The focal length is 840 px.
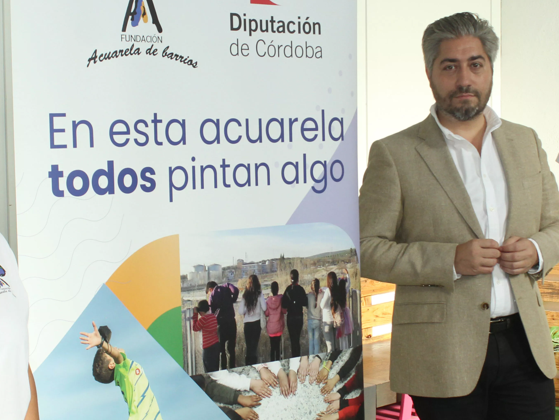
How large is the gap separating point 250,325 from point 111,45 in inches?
28.7

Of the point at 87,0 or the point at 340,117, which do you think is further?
the point at 340,117

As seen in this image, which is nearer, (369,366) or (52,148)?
(52,148)

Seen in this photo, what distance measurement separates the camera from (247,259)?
2034mm

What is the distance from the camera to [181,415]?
6.40 ft

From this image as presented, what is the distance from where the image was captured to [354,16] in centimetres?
221

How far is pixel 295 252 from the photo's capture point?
6.90 feet

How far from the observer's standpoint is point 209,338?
198 cm

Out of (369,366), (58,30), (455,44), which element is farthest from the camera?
(369,366)

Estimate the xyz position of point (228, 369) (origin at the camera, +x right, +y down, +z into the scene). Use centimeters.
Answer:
(-12, 38, 201)

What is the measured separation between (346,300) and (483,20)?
0.80 metres

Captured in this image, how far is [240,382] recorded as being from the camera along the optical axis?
202 cm

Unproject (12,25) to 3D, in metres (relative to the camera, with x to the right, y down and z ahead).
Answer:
(-0.55, -0.38, 1.74)

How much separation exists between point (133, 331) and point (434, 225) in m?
0.80

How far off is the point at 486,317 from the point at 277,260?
21.1 inches

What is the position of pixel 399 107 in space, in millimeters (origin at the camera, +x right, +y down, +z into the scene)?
(660, -562, 4599)

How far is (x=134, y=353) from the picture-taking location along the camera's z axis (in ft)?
6.22

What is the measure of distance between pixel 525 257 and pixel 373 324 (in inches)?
90.9

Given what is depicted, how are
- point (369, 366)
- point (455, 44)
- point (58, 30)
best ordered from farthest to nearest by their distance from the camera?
point (369, 366) → point (455, 44) → point (58, 30)

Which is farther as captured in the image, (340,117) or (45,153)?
(340,117)

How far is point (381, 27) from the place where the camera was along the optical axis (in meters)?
4.50

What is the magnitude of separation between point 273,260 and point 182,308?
0.85ft

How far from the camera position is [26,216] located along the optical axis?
178cm
